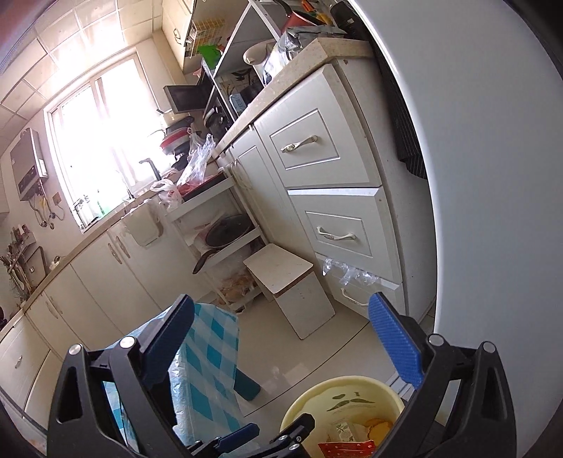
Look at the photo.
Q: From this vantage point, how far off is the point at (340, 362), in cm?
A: 60.7
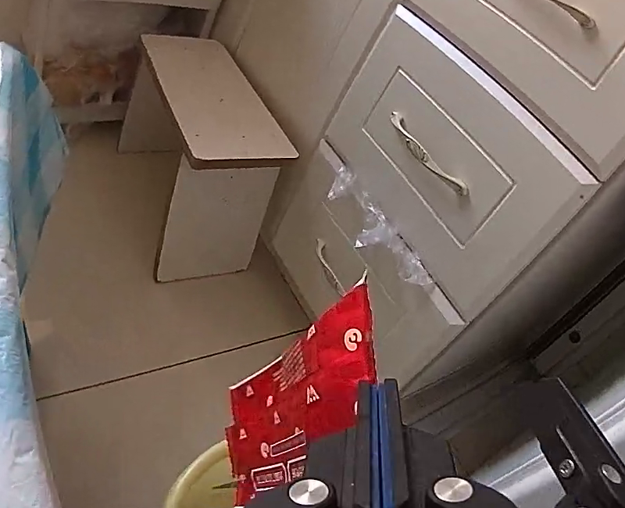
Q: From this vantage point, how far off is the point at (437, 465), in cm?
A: 8.9
